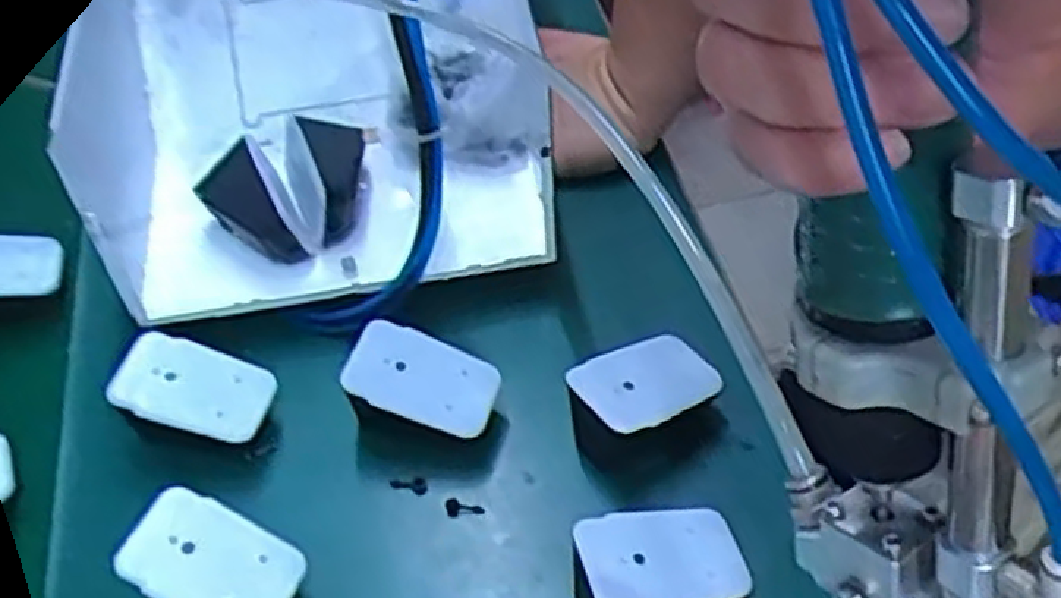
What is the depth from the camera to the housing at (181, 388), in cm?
50.3
